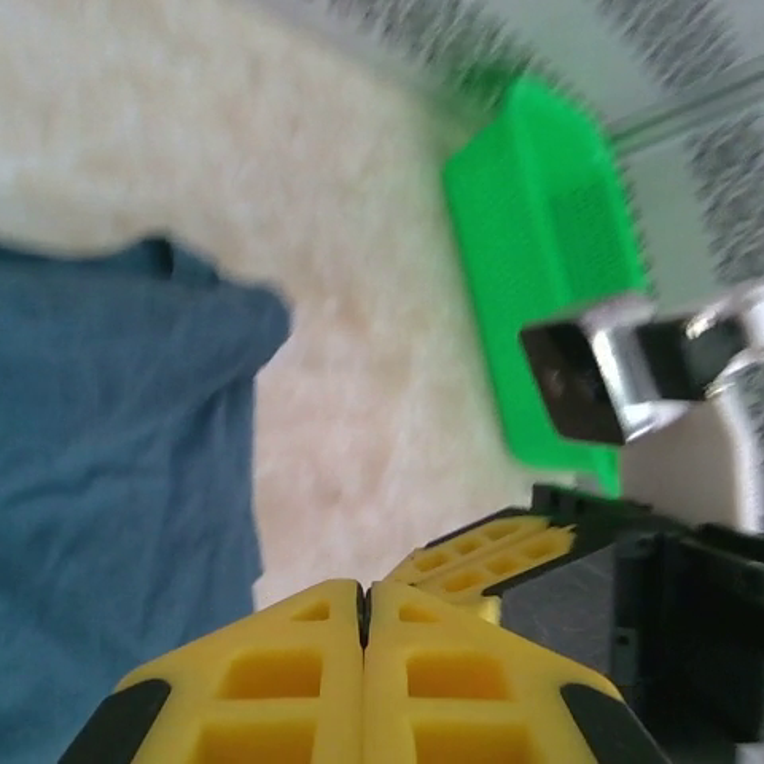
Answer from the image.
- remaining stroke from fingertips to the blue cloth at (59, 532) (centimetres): 12.8
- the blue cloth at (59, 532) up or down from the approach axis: down
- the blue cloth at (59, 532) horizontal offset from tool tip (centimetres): 12.1 left
